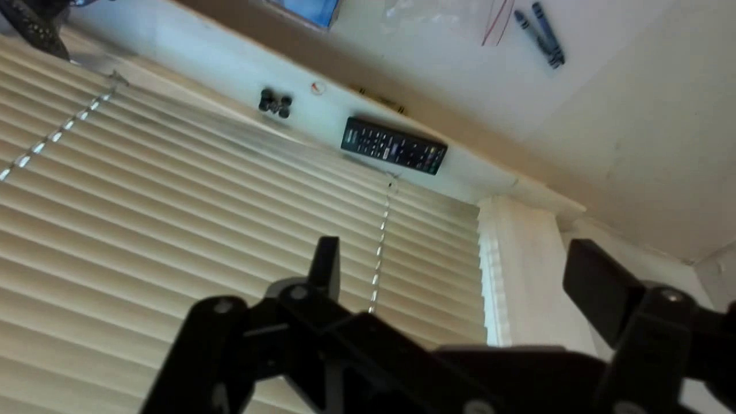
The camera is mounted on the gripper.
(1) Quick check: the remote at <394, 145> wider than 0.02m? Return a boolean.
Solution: true
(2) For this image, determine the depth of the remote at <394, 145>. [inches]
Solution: 21.1in
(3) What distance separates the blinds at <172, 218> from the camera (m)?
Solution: 0.399m
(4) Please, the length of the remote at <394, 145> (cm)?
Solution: 13.0cm
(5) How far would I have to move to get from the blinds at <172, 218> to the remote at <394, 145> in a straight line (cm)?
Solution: 27.2cm
